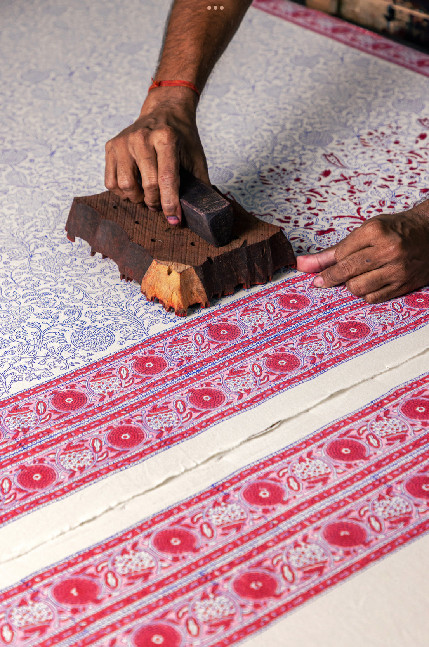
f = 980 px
Q: How far is the wooden printing block at (178, 251) located from the red thread bracelet at (174, 85)?
A: about 27.0 cm
Q: Depth-wise, which is further back, the red thread bracelet at (174, 85) or the point at (207, 358)?
A: the red thread bracelet at (174, 85)
Q: How far from the camera would you say the wooden printing block at (178, 251) is?
A: about 114.0 cm
Q: Are the camera and the point at (195, 213) separated by more than 300 cm? Write 1 for yes and 0 for no.
A: 0
Q: Is the point at (49, 106) more than 100 cm from where the picture was taken? Write 1 for yes and 0 for no.
A: 1
